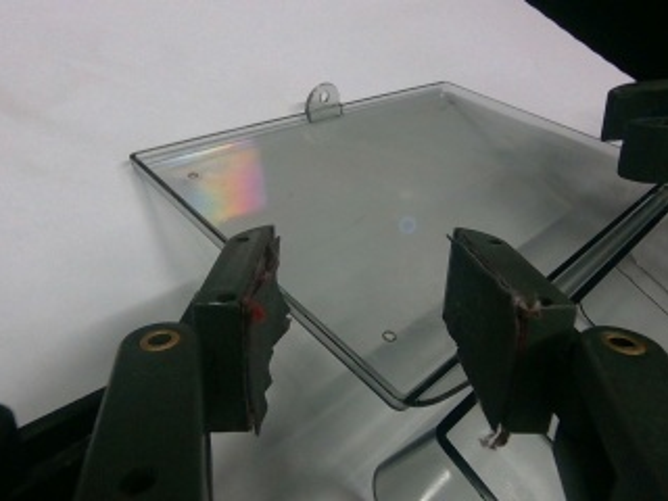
**Question:** What's the range from the camera to the surface at (193, 268)? I need it in inches.
**Answer:** Around 5.5 inches.

**Question:** What's the range from the camera to the surface at (72, 476)? I need it in inches.
**Answer:** Around 2.4 inches.

**Question:** What's the range from the camera to the surface at (74, 38)? I need it in inches.
**Answer:** Around 7.4 inches.

**Question:** What's the range from the camera to the surface at (520, 355)? I need it in inches.
**Answer:** Around 2.7 inches.

